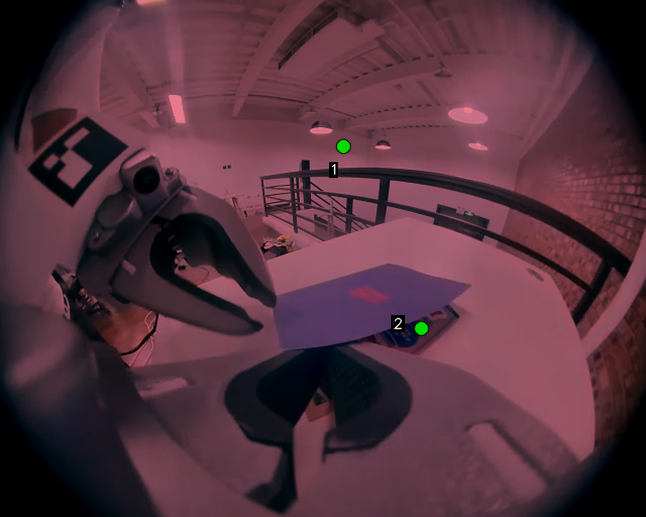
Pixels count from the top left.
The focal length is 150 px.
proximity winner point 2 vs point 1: point 2
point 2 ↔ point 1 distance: 6.34 m
